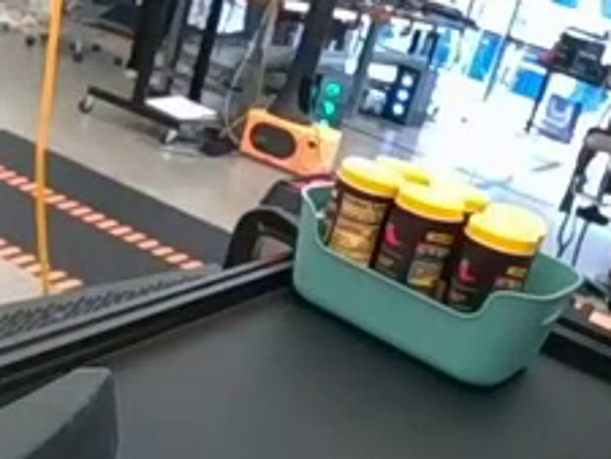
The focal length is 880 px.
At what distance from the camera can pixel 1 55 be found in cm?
523.9

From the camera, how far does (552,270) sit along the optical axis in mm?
676

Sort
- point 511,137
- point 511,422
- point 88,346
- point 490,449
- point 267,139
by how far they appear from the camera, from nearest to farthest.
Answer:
1. point 88,346
2. point 490,449
3. point 511,422
4. point 267,139
5. point 511,137

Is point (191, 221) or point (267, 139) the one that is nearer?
point (191, 221)

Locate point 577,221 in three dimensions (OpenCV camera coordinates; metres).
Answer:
(0.371, -0.010, 1.206)

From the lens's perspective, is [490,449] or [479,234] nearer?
[490,449]

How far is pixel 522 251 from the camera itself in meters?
0.61

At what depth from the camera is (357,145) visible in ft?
14.79

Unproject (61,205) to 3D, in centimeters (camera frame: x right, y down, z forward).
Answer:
(-88.8, -8.7, 319.6)

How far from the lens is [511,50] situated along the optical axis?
5.18 m

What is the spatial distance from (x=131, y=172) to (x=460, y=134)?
2028 millimetres

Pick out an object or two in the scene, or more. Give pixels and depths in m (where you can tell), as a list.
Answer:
- raised rail (44, 324)
- green tray (446, 313): 0.606 m

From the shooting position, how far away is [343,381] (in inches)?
22.47

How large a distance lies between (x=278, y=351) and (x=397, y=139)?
4281mm

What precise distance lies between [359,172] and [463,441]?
21.8 cm

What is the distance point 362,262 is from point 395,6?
172.27 inches

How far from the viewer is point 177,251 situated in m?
3.08

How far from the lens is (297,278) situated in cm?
68.0
